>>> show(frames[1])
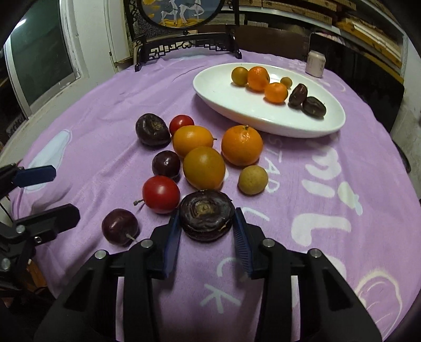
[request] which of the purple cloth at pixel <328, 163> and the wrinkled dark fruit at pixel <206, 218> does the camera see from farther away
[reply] the purple cloth
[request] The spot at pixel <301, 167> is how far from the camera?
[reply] 0.154 m
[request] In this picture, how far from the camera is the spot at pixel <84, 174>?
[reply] 0.160 m
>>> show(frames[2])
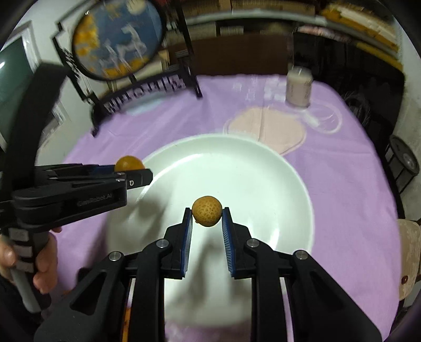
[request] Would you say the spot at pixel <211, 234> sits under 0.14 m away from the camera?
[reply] no
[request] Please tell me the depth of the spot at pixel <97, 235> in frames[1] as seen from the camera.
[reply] 0.113 m
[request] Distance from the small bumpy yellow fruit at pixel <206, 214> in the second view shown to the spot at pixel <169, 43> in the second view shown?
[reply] 1.266 m
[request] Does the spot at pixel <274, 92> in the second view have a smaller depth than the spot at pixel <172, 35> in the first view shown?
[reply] yes
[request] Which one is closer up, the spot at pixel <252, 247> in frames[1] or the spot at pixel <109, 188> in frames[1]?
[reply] the spot at pixel <252, 247> in frames[1]
